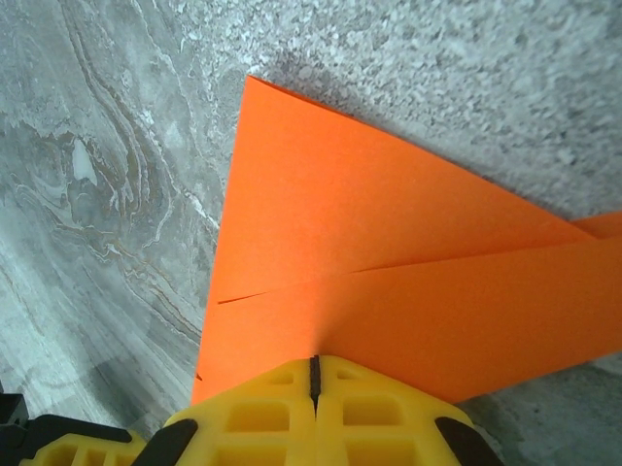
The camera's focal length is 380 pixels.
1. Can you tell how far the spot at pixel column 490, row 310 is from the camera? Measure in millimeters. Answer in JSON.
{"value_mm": 67}
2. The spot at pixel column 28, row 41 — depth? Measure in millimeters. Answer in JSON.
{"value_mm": 161}
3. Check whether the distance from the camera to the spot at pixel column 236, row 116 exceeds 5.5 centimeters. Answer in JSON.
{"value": true}
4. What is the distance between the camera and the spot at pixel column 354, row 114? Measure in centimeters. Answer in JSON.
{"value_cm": 7}
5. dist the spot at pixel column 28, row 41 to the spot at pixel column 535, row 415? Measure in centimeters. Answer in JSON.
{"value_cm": 22}
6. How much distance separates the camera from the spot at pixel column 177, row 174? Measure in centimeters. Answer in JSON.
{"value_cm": 12}
